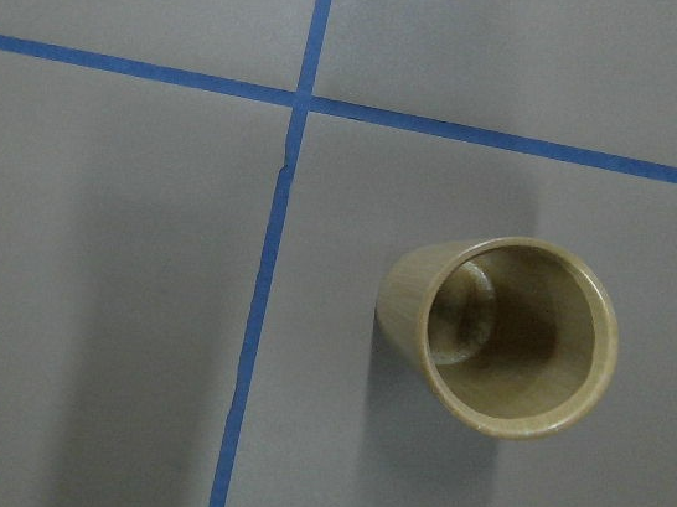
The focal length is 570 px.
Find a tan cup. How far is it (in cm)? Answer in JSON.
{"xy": [501, 334], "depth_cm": 34.7}
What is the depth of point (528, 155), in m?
0.37
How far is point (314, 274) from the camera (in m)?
0.37
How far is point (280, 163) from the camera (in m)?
0.37
